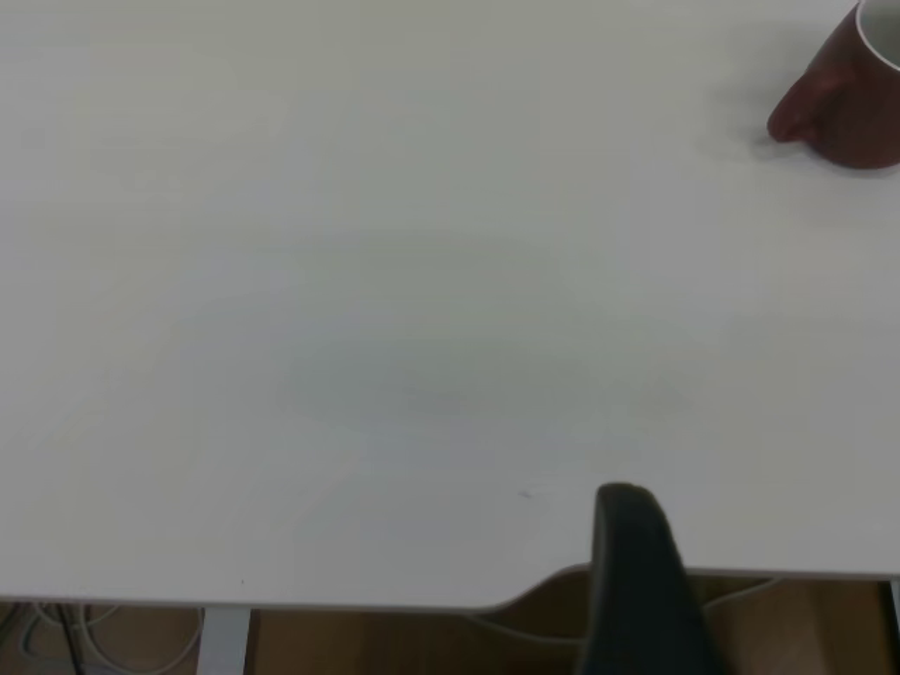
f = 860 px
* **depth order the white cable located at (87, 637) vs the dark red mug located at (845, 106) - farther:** white cable
